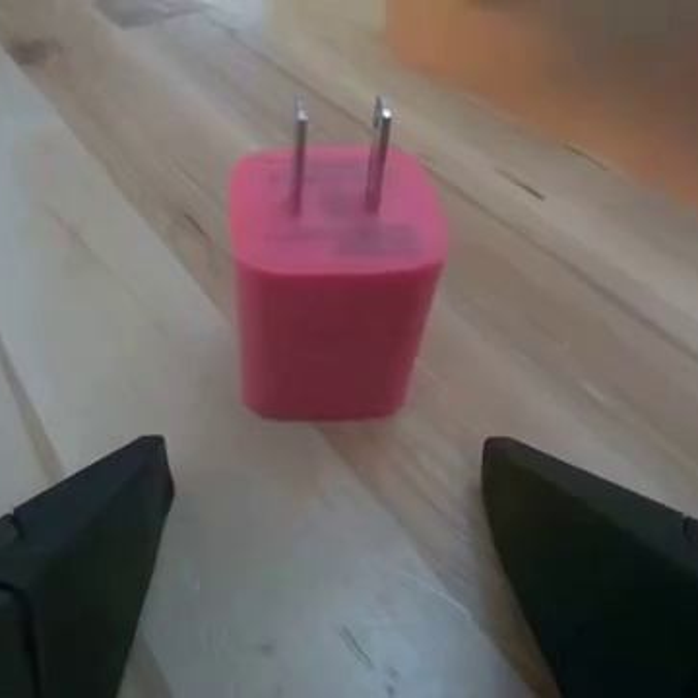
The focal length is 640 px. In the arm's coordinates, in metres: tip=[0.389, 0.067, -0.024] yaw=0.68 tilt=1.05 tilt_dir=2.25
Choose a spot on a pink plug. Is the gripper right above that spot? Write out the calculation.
Pink plug: at (334, 282)
Going straight down, the gripper lands at: (326, 463)
Offset right in the image ≈ -0.001 m
Offset up in the image ≈ 0.010 m
Image right, in the arm's axes = (cos(yaw), sin(yaw)) = (cos(0.68), sin(0.68)) = (0.778, 0.629)
Image up, in the arm's axes = (-sin(yaw), cos(yaw)) = (-0.629, 0.778)
Move = offset right × image right + offset up × image up = -0.001 × (0.778, 0.629) + 0.010 × (-0.629, 0.778) = (-0.007, 0.007) m
Target = tip + move = (0.389, 0.067) + (-0.007, 0.007) = (0.382, 0.074) m
Length of the move = √((-0.007)² + 0.007²) = 0.010 m
Lined up (within 0.02 m)? 0.010 < 0.02, so yes
